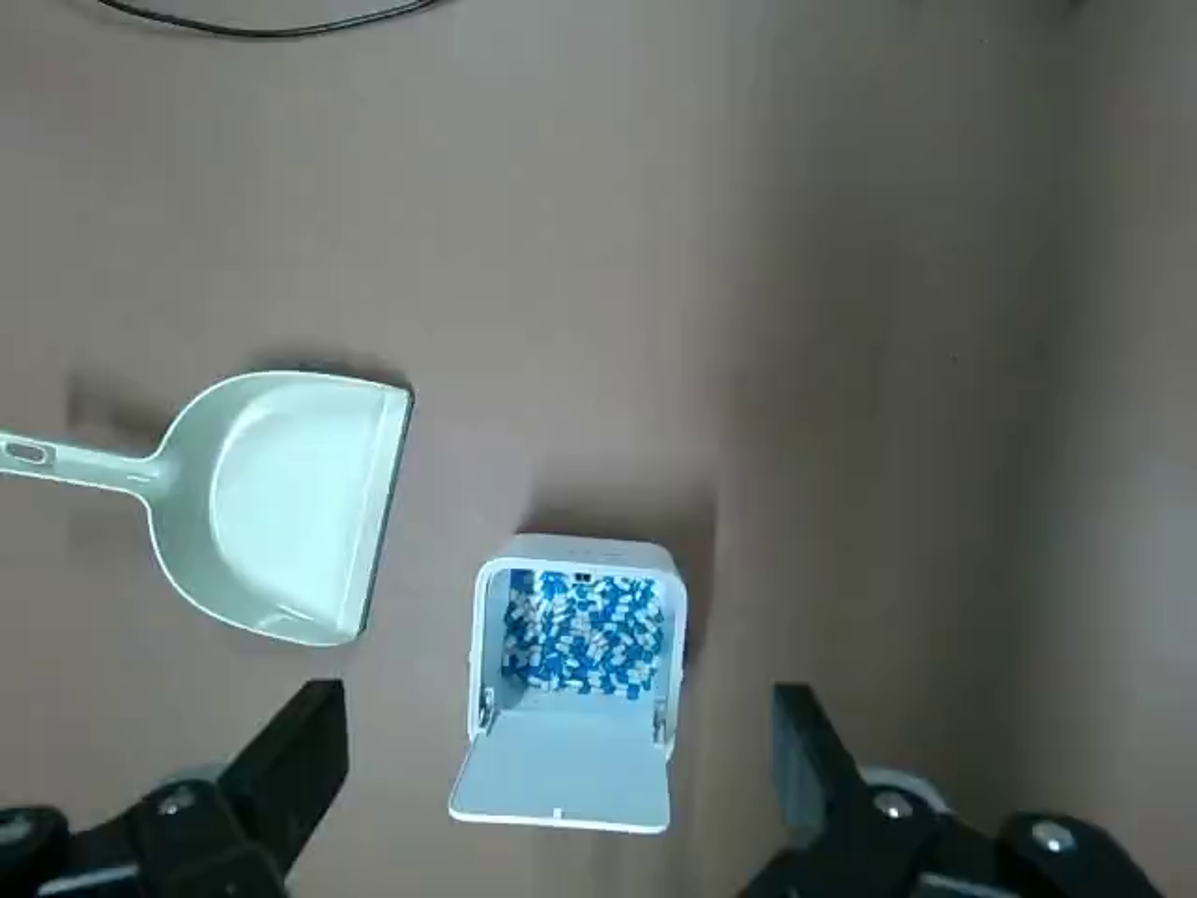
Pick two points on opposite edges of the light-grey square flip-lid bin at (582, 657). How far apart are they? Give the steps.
Real span ≈ 14.8 cm
Edge pixels: (471, 673), (679, 693)
Span in the image = √((679 - 471)² + (693 - 673)²) = 209 px
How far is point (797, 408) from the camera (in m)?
0.611
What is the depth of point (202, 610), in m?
0.643
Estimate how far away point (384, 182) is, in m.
0.603
